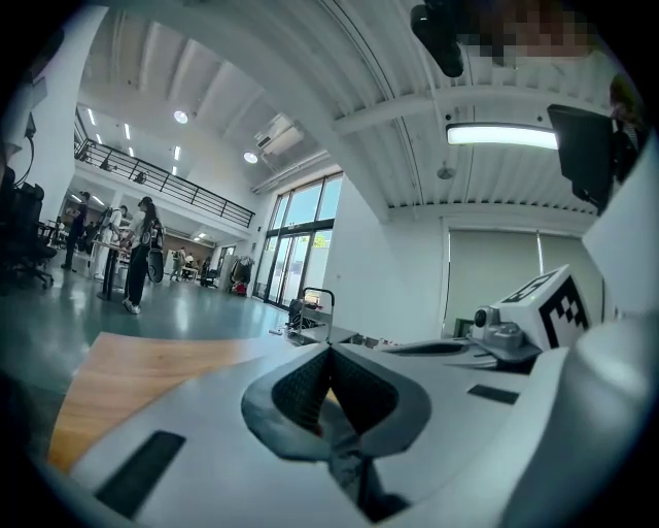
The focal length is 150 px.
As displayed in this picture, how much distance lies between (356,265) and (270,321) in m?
2.24

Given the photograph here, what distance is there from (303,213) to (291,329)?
3.64 m

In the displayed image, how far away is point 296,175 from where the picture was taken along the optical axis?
5049mm

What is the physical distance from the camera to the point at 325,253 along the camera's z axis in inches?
159.62

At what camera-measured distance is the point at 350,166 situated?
173.2cm

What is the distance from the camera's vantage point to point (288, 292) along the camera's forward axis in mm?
4562

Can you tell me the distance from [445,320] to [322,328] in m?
2.13

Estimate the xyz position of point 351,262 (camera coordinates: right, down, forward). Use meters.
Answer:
(0.493, -0.078, 3.250)

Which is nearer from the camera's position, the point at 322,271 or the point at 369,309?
the point at 369,309

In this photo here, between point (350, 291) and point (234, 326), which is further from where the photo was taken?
point (350, 291)

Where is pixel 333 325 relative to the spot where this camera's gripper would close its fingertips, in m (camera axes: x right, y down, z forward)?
(0.094, 1.188, 3.028)

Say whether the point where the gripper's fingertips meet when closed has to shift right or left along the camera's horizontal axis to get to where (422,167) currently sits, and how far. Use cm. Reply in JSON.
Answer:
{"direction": "right", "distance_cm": 127.0}

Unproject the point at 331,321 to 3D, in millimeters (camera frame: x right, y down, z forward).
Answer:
(37, 728, 1986)

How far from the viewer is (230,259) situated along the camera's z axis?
5995mm

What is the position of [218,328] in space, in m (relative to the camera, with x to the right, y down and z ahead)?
(-1.716, 0.978, 2.051)

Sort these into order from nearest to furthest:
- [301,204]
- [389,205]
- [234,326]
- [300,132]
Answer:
1. [234,326]
2. [389,205]
3. [300,132]
4. [301,204]

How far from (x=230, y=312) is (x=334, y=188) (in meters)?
4.32

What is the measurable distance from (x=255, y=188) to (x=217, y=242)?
11.186ft

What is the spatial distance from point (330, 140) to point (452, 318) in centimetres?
306.8

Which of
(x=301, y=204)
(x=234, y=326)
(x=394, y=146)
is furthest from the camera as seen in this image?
(x=301, y=204)

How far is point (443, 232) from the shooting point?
2.32 meters

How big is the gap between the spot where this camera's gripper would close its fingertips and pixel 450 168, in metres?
2.01

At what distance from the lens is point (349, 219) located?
11.535 feet

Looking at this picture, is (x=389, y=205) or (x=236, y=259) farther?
(x=236, y=259)

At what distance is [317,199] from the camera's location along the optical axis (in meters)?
4.70

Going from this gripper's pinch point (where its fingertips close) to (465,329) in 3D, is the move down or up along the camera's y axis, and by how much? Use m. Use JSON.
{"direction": "down", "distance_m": 0.715}

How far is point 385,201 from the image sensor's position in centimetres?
268.7
